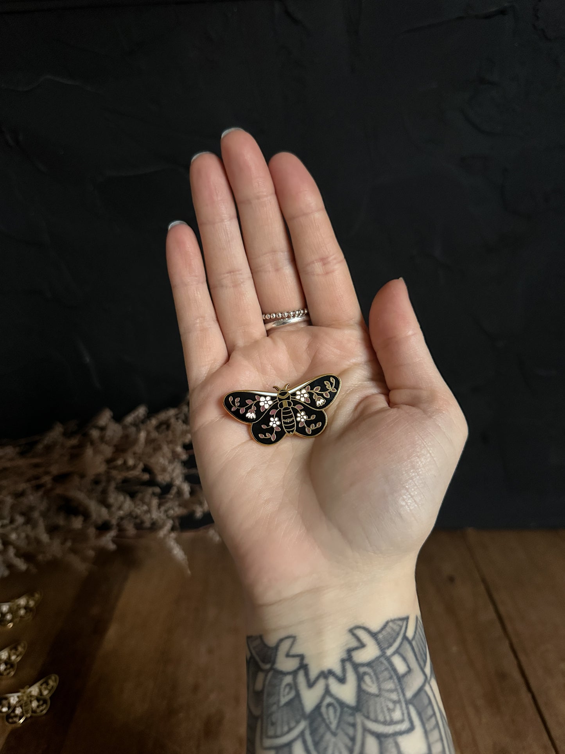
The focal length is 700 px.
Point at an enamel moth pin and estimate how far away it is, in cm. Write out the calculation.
Pixel: (284, 409)
Endpoints: (234, 417), (334, 399)
Size in pixels = √((334 - 234)² + (417 - 399)²) = 102 px
Physical size ≈ 3.8 cm
Distance = focal length × physical size / size in pixels = 700 × 3.8 / 102 = 26.1 cm
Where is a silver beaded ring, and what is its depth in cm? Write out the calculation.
Pixel: (285, 318)
Endpoints: (264, 322), (307, 314)
Size in pixels = √((307 - 264)² + (322 - 314)²) = 44 px
Physical size ≈ 1.8 cm
Distance = focal length × physical size / size in pixels = 700 × 1.8 / 44 = 28.6 cm
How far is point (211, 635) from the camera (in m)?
0.32
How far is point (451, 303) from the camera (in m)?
0.33
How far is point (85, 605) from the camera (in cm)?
33.5
